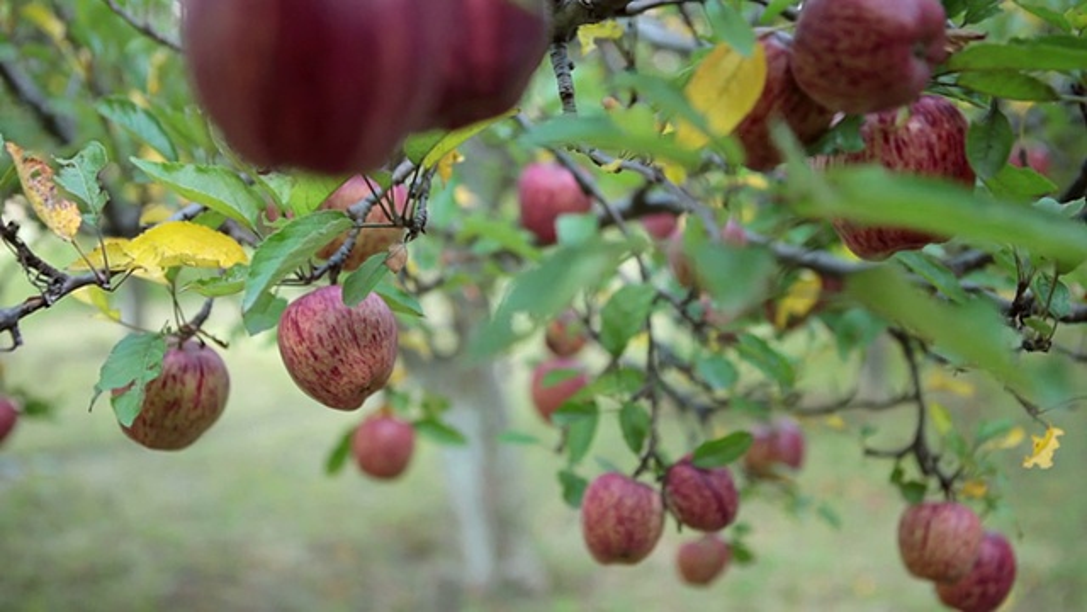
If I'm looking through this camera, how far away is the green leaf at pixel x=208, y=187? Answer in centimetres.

74 cm

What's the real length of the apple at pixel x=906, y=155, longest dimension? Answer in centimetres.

8 cm

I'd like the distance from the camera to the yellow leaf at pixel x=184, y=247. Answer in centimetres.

72 cm

